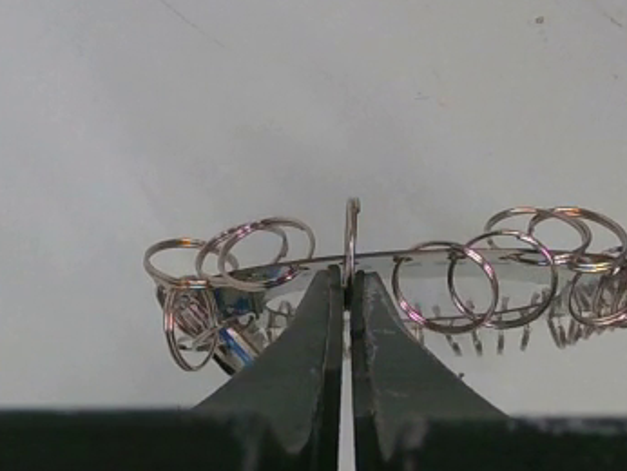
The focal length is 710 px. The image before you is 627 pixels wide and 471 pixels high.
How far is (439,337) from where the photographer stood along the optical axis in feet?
1.05

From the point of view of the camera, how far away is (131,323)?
1.136 ft

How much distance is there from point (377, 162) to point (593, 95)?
108mm

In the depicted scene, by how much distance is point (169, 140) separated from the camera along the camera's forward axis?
36.1cm

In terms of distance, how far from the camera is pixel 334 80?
1.156 ft

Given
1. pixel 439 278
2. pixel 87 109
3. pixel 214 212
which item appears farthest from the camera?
pixel 87 109

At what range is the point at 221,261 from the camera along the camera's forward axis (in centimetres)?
30.4

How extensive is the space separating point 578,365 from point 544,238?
59 mm

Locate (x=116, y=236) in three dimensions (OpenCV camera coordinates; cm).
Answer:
(-9.7, 0.0, 35.6)

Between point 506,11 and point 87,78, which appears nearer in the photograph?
point 506,11

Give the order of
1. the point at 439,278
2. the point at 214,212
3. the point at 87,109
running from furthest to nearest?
the point at 87,109 → the point at 214,212 → the point at 439,278

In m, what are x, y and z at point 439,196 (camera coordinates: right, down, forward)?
(0.060, -0.019, 0.333)

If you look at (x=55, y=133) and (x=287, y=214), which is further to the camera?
(x=55, y=133)

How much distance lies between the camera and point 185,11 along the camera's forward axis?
374 millimetres

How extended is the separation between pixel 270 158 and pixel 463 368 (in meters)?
0.14

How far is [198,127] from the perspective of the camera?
36.0 cm

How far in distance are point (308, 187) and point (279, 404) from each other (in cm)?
26.5

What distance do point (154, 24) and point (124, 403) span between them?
194mm

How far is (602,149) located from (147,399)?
0.24 meters

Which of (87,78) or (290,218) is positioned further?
(87,78)

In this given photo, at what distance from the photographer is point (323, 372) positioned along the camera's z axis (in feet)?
0.31

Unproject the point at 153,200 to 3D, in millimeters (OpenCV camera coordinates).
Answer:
(-79, -18, 357)

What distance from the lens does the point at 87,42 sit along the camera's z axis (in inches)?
15.00
